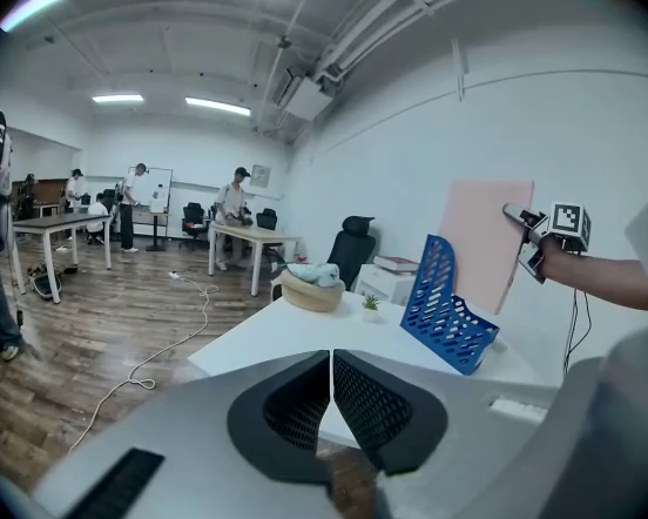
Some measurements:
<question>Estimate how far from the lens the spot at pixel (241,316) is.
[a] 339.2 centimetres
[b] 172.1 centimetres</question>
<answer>b</answer>
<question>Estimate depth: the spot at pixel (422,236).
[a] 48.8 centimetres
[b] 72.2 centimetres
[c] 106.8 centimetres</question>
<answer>c</answer>
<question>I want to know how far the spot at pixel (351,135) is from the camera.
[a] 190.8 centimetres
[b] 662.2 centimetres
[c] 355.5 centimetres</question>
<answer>a</answer>
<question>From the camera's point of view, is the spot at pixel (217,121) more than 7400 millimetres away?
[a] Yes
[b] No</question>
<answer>b</answer>
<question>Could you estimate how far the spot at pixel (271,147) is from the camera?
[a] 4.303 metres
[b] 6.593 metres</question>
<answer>a</answer>
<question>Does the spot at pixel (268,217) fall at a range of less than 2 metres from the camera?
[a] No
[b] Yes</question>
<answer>a</answer>
